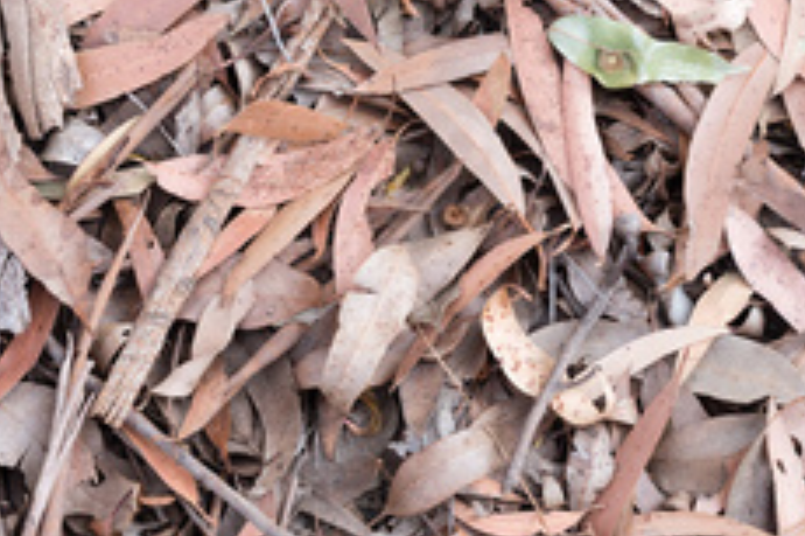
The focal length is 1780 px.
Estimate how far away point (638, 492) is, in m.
0.69
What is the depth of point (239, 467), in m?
0.68
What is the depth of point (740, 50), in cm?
70.5
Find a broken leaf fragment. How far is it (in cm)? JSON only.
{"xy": [631, 54], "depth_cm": 69.1}
